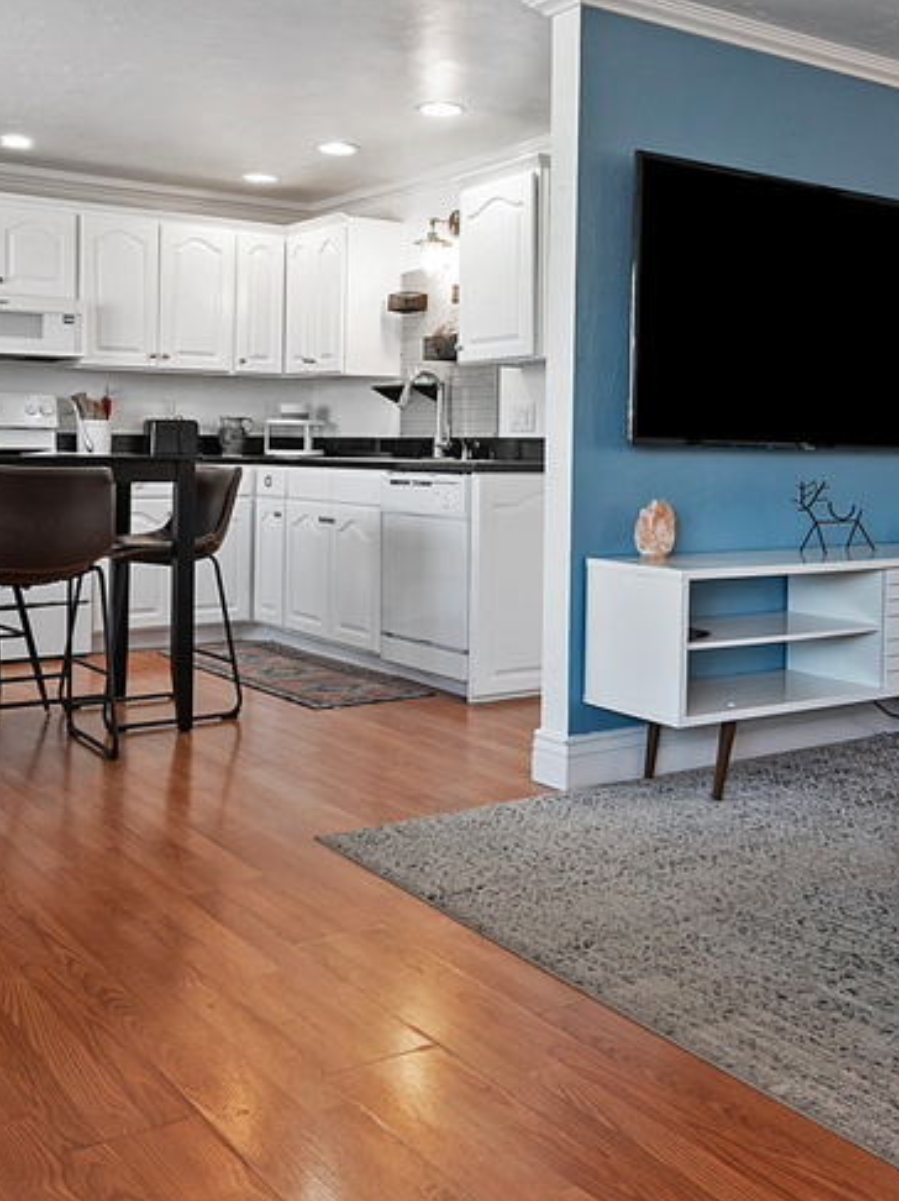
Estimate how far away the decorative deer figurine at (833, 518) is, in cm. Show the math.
Edge pixels: (797, 547), (876, 547)
Physical span ≈ 27.1 cm
Apparent span = 876 − 797 = 79 px
Focal length ≈ 1340 px
Distance from the camera = focal length × physical span ÷ apparent span = 1340 × 27.1 ÷ 79 = 459.7 cm
